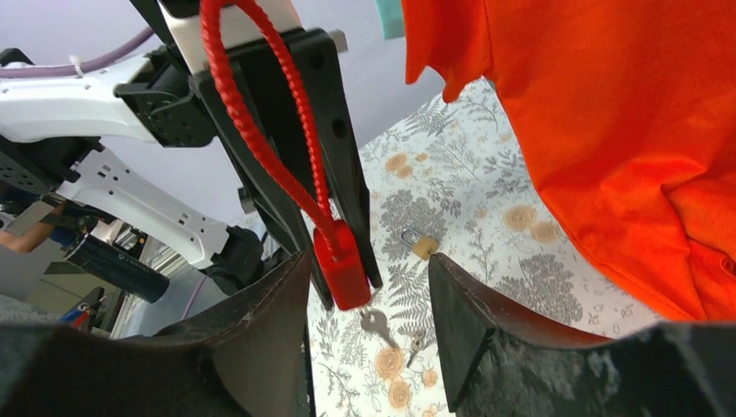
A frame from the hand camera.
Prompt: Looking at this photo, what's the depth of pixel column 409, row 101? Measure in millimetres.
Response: about 799 millimetres

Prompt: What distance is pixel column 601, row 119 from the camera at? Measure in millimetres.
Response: about 314 millimetres

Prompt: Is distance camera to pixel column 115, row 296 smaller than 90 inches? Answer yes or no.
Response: yes

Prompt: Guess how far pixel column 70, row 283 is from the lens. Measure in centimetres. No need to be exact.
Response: about 254 centimetres

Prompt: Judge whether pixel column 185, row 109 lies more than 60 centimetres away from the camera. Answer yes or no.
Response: no

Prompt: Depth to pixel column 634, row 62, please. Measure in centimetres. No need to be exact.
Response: about 28 centimetres

